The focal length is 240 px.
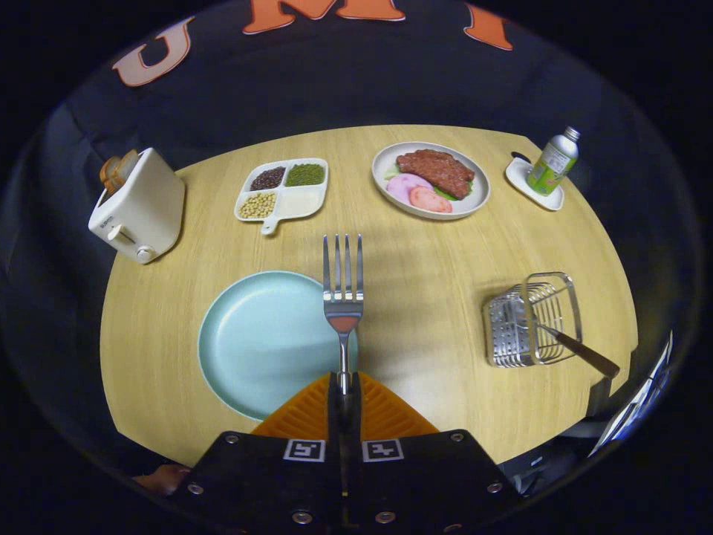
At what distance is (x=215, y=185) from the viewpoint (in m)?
0.453

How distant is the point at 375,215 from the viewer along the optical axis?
371 millimetres

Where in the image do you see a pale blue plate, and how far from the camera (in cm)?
(258, 342), 28.2 cm

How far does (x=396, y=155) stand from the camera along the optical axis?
418 mm

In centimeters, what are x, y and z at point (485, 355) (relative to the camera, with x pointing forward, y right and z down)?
(25.8, 16.5, 12.5)

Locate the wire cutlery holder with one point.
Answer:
(532, 319)

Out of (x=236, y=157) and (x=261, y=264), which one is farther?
(x=236, y=157)

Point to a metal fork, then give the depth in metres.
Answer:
(344, 310), 0.150 metres

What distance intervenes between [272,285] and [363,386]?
0.752 feet

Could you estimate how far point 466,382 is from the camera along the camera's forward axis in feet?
0.803

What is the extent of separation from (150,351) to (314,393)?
38.8cm

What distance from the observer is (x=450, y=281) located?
0.309 meters

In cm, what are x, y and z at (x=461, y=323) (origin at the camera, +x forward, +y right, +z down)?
(28.1, 13.4, 8.0)

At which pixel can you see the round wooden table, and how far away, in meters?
(428, 253), 0.331 meters

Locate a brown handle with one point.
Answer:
(587, 357)

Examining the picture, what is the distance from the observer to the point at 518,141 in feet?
1.595

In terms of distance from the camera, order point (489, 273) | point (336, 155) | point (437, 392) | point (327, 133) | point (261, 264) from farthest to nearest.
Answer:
point (327, 133) > point (336, 155) > point (261, 264) > point (489, 273) > point (437, 392)

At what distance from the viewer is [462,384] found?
9.60 inches

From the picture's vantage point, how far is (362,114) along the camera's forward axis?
1.713 feet

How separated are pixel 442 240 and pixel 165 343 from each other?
0.481 m

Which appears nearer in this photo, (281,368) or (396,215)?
(281,368)

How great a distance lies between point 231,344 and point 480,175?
1.676 ft

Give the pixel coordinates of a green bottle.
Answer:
(555, 160)
